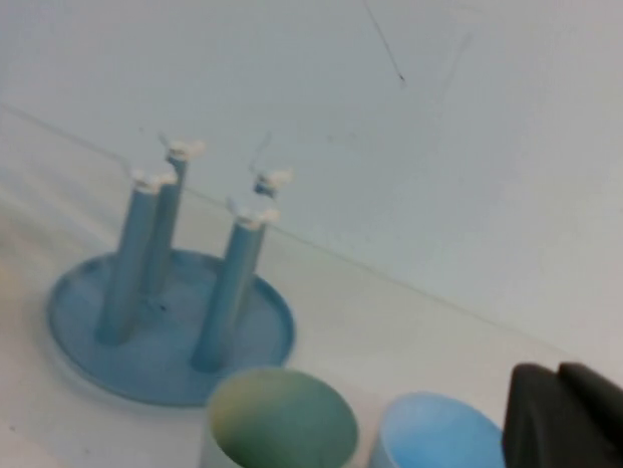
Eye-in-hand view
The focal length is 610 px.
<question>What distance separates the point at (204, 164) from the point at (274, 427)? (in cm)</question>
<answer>37.8 cm or so.</answer>
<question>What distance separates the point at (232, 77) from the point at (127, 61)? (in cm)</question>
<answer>11.8 cm or so.</answer>
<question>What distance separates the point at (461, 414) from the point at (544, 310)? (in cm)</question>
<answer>29.1 cm or so.</answer>
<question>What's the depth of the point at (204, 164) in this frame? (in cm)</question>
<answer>Depth: 64.3 cm.</answer>
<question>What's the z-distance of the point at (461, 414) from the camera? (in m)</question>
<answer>The depth is 0.310 m.</answer>
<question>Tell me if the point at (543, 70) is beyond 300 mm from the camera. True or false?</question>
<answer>True</answer>
